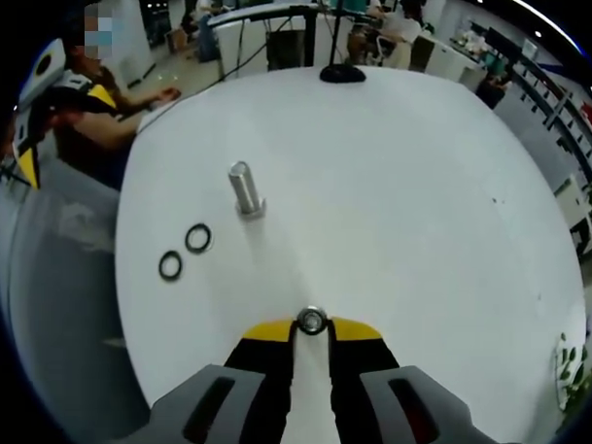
Q: Which of these two is further from the camera: the point at (330, 160), the point at (214, 109)?
A: The point at (214, 109).
Q: Is the point at (168, 118) further back in the scene than the point at (275, 163)?
A: Yes.
Q: What's the range from the camera to the point at (224, 352)? (Unit: inches)
A: 6.2 inches.
Q: What's the length of the vector from the point at (214, 109) to the point at (275, 163)? (Unit: inches)
A: 8.0 inches.
Q: the camera and the point at (195, 178) more than 6 inches apart?
A: Yes.
Q: Give the depth of the point at (252, 73) relative to the camera. (Unit: inches)
A: 67.4 inches.
Q: how far is it the point at (224, 352) to the point at (330, 160)
(Unit: inches)
A: 10.0 inches.
